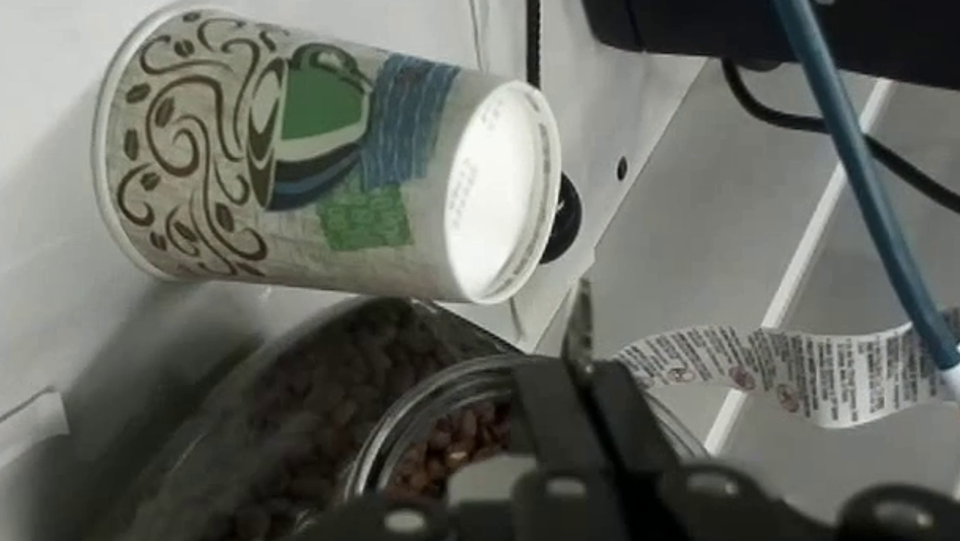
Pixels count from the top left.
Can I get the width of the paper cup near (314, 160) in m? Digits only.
0.069
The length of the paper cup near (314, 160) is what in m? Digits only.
0.136
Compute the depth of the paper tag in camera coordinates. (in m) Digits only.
0.412
